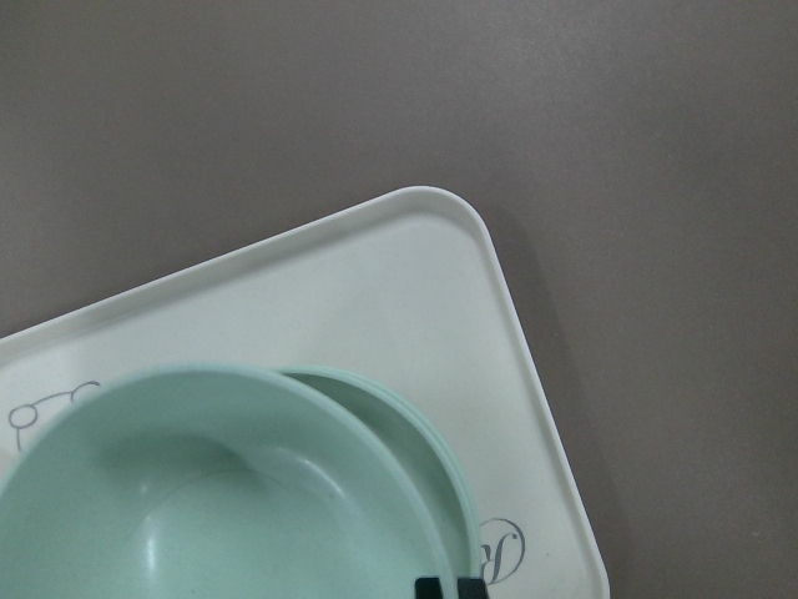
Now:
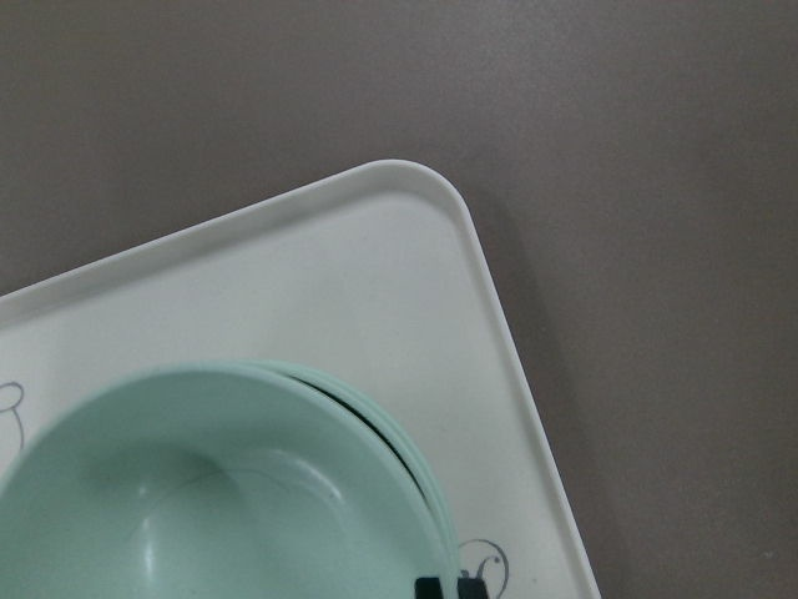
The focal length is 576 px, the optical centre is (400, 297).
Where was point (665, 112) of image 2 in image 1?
[666, 139]
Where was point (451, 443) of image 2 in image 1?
[474, 435]
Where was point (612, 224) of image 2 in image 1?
[617, 240]
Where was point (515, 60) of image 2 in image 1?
[530, 92]
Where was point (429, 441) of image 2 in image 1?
[454, 432]
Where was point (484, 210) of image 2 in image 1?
[502, 228]
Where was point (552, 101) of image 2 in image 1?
[563, 129]
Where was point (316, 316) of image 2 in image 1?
[354, 323]
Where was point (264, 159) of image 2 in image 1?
[307, 184]
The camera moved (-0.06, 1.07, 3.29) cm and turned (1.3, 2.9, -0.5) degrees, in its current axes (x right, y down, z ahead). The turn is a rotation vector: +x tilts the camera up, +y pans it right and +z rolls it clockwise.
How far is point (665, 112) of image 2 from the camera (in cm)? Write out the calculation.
Same point in image 1: (666, 139)
Lens distortion: small
Without the rotation = (666, 139) rotated by (-1.3, -2.9, 0.5) degrees = (631, 158)
Parallax in y = 158 - 112 = 46 px
Pixels from centre = 158 - 297 = -139 px
Depth = (focal length * move down - pixels from centre * move ahead) / parallax = (576 * 1.07 - (-139) * 3.29) / 46 = (616.32 - (-457.31)) / 46 = 1073.63 / 46 = 23.3 cm
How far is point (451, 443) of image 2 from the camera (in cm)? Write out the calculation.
Same point in image 1: (474, 435)
Lens distortion: small
Without the rotation = (474, 435) rotated by (-1.3, -2.9, 0.5) degrees = (444, 449)
Parallax in x = 444 - 451 = -7 px, too small to triangulate
Depth: about 23.4 cm
